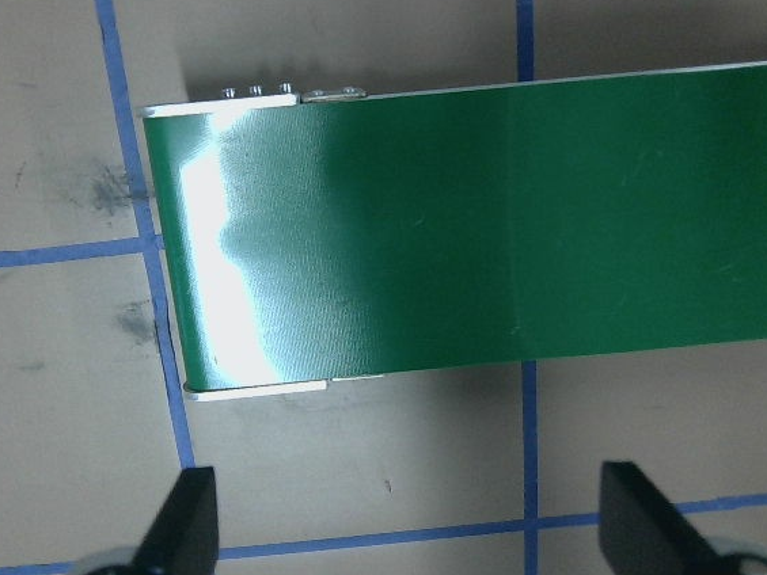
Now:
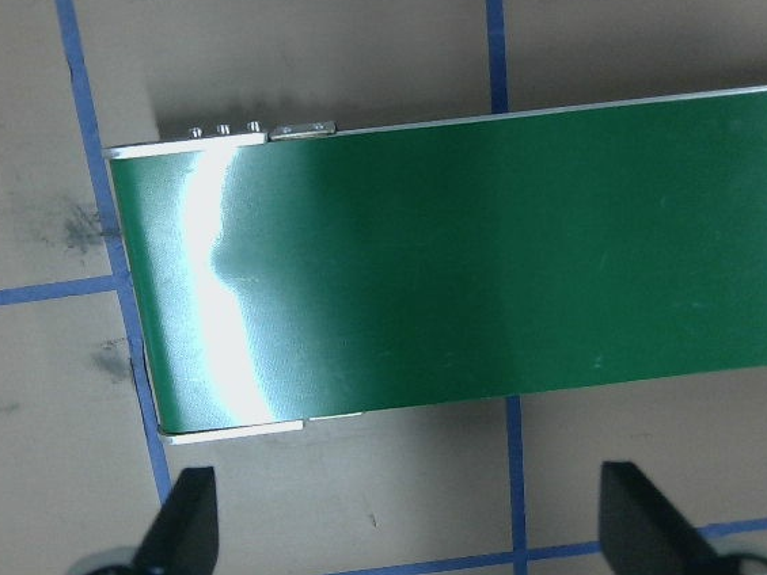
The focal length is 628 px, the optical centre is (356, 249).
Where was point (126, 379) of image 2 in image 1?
[150, 340]
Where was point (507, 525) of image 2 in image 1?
[519, 493]
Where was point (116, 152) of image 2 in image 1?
[150, 111]
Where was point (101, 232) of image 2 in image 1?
[128, 194]
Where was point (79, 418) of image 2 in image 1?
[103, 378]
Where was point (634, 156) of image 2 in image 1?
[660, 125]
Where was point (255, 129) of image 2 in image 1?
[287, 90]
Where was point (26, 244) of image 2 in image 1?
[54, 205]
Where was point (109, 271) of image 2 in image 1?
[135, 233]
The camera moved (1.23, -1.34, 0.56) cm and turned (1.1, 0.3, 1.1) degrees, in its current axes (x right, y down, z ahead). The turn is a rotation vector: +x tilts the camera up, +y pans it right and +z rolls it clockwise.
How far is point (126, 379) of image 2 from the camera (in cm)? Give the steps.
In image 1: (150, 340)
Lens distortion: small
Without the rotation = (150, 340) rotated by (-1.1, -0.3, -1.1) degrees = (148, 357)
Shift in x = 148 - 126 = 22 px
Pixels from centre = 148 - 356 = -208 px
Depth = (focal length * move right - pixels from centre * move ahead) / shift = (628 * 1.23 - (-208) * 0.56) / 22 = (772.44 - (-116.48)) / 22 = 888.92 / 22 = 40.4 cm
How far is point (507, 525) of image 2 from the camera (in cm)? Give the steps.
In image 1: (519, 493)
Lens distortion: small
Without the rotation = (519, 493) rotated by (-1.1, -0.3, -1.1) degrees = (522, 503)
Shift in y = 503 - 525 = -22 px
Pixels from centre = 503 - 249 = 254 px
Depth = (focal length * move down - pixels from centre * move ahead) / shift = (628 * (-1.34) - 254 * 0.56) / (-22) = (-841.52 - 142.24) / (-22) = -983.76 / (-22) = 44.7 cm
